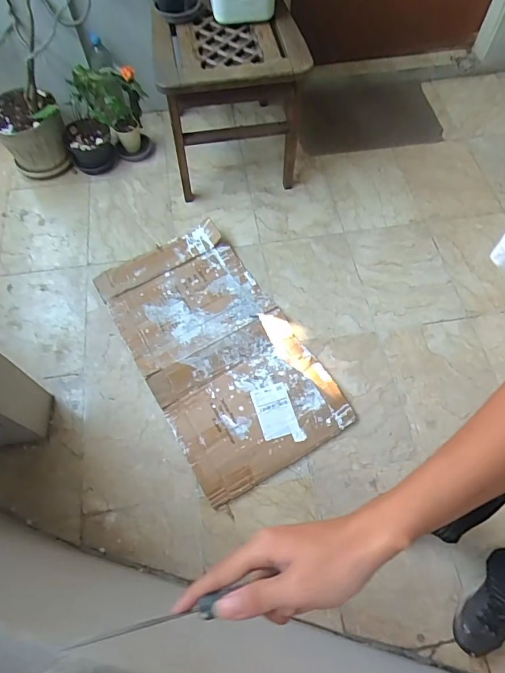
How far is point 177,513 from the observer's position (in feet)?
3.661

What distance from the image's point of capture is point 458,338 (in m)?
1.346

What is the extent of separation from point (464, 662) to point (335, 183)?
4.935 ft

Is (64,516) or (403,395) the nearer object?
(64,516)

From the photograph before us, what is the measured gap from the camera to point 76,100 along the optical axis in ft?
5.044

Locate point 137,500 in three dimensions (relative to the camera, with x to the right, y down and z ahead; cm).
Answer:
(-30.3, 43.3, 112.1)

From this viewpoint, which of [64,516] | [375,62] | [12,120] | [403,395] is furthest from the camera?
[375,62]

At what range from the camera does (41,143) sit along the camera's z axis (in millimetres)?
1426

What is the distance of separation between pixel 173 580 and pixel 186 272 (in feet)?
2.974

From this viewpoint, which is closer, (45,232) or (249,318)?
(249,318)

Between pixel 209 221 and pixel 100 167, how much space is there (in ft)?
1.614

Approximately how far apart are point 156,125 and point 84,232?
61.6cm

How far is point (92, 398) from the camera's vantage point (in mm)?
1242

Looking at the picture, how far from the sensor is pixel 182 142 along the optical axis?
1.358m

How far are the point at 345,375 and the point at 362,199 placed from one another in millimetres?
713

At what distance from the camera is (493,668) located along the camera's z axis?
3.154 feet

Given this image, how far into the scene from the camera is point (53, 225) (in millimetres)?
1529

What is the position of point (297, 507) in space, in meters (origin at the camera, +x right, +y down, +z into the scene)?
(0.118, 0.452, 1.124)

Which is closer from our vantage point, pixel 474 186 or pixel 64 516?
pixel 64 516

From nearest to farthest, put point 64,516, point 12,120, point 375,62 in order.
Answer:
point 64,516 → point 12,120 → point 375,62

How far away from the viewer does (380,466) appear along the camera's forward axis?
1.167 metres

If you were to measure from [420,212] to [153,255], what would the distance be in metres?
0.988

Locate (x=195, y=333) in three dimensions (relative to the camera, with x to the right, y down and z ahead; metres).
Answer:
(-0.180, -0.008, 1.341)
